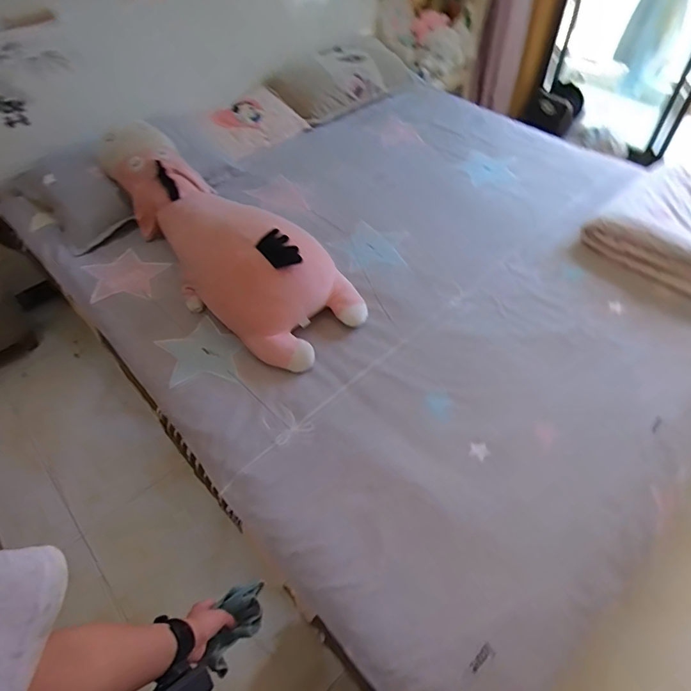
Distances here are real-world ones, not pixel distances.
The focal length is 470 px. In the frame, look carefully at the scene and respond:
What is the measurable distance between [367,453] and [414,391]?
0.192 metres

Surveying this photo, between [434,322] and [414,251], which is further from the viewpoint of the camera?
[414,251]

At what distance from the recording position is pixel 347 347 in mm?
1170

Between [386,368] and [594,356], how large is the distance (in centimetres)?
52.6

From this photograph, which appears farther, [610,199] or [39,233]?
[610,199]

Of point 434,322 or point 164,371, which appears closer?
point 164,371

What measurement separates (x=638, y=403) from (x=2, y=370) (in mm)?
1887

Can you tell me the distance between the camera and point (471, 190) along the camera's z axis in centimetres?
147.3

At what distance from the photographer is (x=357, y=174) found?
176.5 cm

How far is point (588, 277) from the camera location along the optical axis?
131.6 centimetres

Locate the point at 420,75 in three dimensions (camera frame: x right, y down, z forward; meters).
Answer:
(0.331, -1.202, 2.072)

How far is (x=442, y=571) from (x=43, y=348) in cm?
146.0

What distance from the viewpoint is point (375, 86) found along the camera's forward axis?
1.815 m

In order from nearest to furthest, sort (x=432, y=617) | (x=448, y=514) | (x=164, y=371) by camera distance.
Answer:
1. (x=432, y=617)
2. (x=448, y=514)
3. (x=164, y=371)

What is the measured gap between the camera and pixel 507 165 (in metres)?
1.767

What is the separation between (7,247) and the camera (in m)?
1.430

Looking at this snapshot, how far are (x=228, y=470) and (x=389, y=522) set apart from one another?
34.9 cm

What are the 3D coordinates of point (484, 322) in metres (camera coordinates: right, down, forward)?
(0.381, -0.062, 1.275)

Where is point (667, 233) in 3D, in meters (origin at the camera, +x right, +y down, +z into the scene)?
(0.855, -0.297, 1.239)

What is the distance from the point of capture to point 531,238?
1391 millimetres

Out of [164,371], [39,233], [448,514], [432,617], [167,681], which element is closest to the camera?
[167,681]

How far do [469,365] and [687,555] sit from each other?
886 mm

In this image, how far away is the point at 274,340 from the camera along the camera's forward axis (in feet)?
3.689
